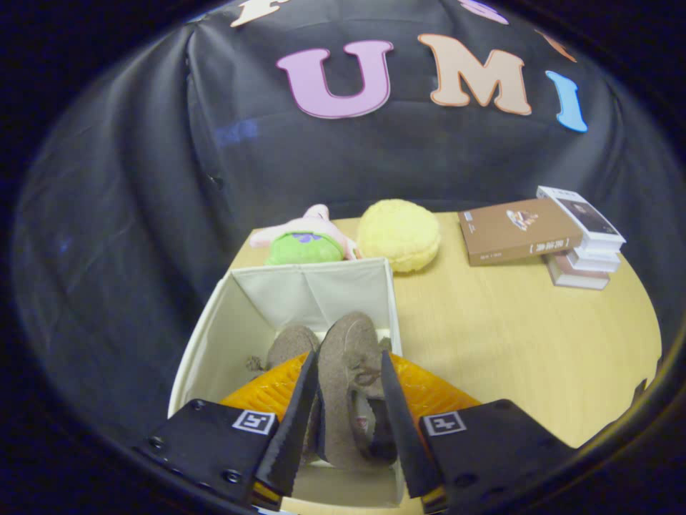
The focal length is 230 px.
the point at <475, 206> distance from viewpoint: 0.66 meters
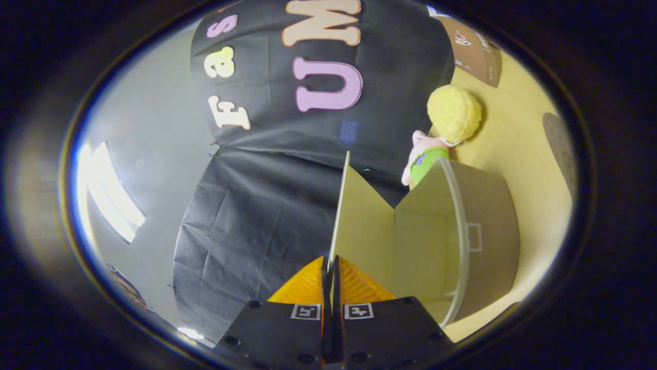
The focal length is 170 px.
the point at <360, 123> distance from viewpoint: 0.68 meters
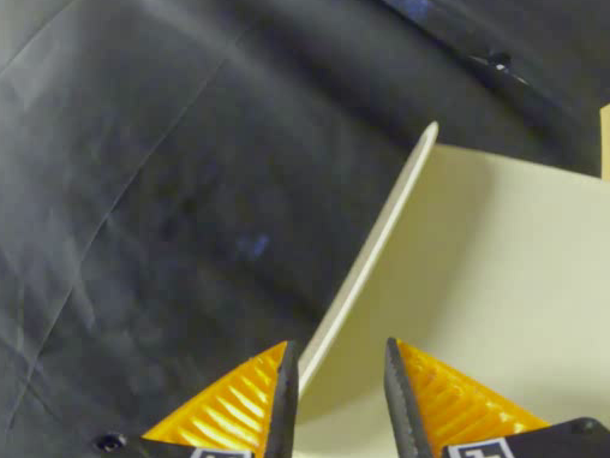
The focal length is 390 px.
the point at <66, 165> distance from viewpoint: 0.55 meters
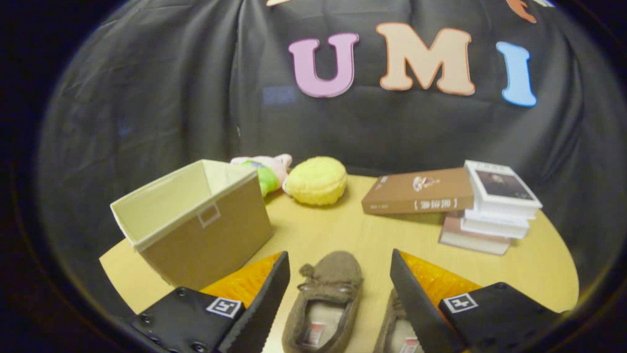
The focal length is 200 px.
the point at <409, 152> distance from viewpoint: 0.69 meters
